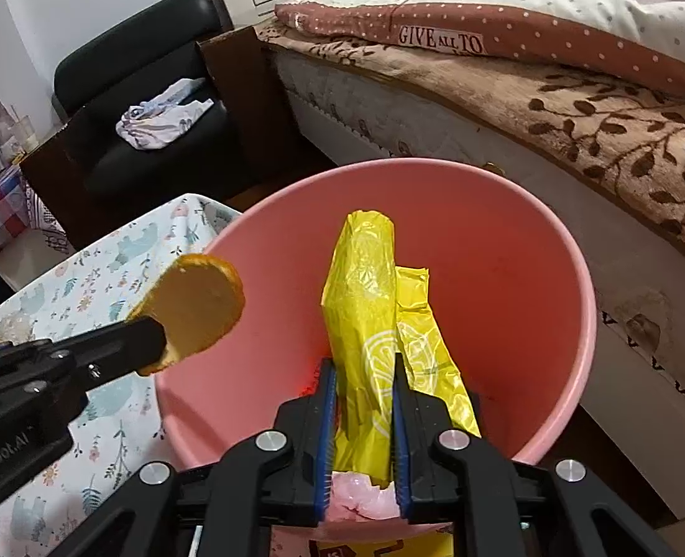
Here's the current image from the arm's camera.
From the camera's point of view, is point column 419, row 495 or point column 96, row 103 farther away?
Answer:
point column 96, row 103
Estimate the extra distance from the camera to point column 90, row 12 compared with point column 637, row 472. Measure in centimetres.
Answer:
76.7 cm
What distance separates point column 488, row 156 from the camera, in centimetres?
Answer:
42.4 cm
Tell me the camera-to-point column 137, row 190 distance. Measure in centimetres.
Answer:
110.5 cm
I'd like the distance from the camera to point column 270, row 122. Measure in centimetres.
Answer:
119.6 cm
